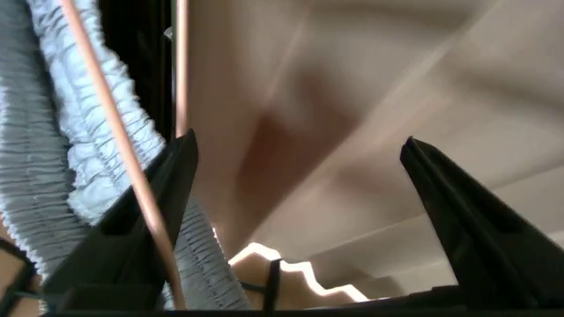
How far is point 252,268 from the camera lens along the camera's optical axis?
106.7 cm

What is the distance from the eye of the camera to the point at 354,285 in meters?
0.96

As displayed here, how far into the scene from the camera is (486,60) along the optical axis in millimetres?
320

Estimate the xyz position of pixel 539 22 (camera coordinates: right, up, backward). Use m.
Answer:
(0.251, 0.133, -0.275)

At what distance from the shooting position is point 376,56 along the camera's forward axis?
34.0 cm

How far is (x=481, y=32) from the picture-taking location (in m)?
0.30

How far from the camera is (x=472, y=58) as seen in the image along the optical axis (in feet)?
1.06

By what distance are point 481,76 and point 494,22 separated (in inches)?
2.59

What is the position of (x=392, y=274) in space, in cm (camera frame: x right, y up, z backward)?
(31.1, -32.1, -79.6)

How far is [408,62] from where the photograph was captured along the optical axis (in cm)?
34.1

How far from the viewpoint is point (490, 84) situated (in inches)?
13.41

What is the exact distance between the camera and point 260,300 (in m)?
1.01

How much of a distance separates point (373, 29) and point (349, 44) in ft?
0.10

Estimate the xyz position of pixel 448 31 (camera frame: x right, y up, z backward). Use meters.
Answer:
(0.180, 0.138, -0.305)
